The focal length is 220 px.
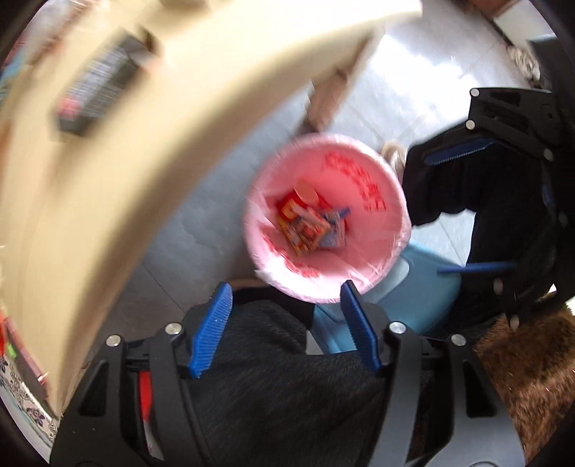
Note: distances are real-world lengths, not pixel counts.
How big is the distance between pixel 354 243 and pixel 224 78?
42.5 cm

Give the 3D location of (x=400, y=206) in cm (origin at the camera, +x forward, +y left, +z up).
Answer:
(32.4, -18.3, 4.0)

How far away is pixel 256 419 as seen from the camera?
14.4 cm

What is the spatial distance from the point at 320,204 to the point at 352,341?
12.75 inches

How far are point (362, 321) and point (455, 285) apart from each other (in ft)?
1.178

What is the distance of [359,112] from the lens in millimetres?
584

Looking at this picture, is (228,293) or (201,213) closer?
(228,293)

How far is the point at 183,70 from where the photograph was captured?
4.60 inches

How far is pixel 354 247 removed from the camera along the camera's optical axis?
1.505 feet

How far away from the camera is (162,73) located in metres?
0.116

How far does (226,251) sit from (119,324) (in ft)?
1.762

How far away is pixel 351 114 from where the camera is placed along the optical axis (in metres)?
0.583

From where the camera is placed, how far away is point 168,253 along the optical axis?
582 mm

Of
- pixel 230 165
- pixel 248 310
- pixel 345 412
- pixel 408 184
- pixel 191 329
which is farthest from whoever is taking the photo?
pixel 230 165

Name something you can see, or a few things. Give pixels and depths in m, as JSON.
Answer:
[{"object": "grey floor", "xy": [187, 244], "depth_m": 0.583}, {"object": "beige table", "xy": [143, 161], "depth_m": 0.120}, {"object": "blue stool", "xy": [417, 298], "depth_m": 0.348}, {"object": "bin", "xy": [391, 200], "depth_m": 0.343}, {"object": "trash", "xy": [308, 226], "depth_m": 0.498}]

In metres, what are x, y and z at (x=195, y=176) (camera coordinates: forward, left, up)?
(0.169, 0.077, 0.046)

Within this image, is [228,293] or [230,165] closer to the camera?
[228,293]

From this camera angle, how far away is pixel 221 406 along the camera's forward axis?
152 mm
